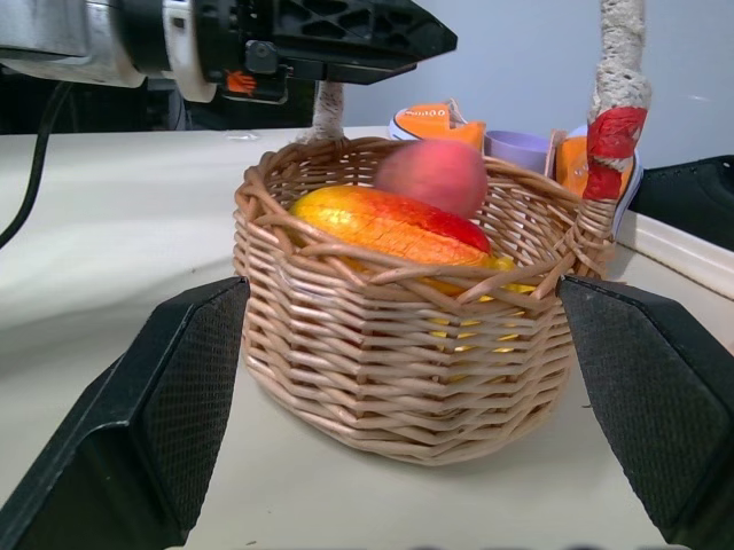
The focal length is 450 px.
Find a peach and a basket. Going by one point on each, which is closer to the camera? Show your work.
Peach: at (439, 172), depth ≈ 27.6 cm
Basket: at (411, 372), depth ≈ 17.8 cm
Depths: 17.8 < 27.6
Answer: basket
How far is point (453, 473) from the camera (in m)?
0.200
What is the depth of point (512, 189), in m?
0.305
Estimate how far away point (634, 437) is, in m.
0.074
